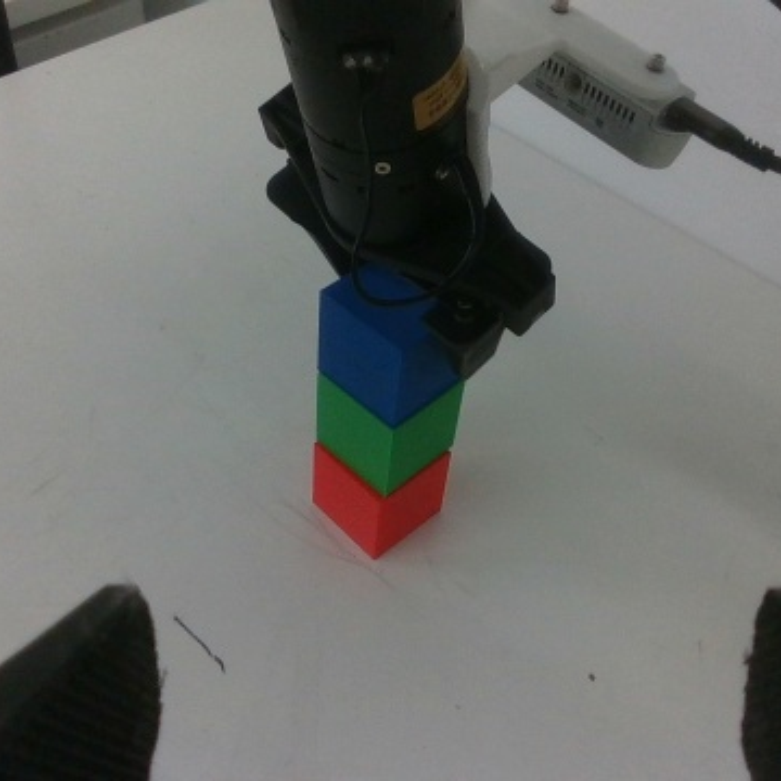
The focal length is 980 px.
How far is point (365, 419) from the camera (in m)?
0.447
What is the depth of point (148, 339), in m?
0.597
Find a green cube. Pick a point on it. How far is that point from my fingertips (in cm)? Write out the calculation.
Where the fingertips would meet: pixel (451, 660), depth ≈ 11.9 cm
Green cube: pixel (385, 452), depth ≈ 45.2 cm
Ahead = object depth - fingertip depth = 45.2 - 11.9 = 33.3 cm
Right of the fingertips ≈ -1.0 cm
Down from the fingertips ≈ -0.6 cm
Straight-line distance = sqrt(ahead^2 + right^2 + down^2) = sqrt(33.3^2 + (-1.0)^2 + (-0.6)^2) = 33.3 cm
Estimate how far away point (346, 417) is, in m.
0.455
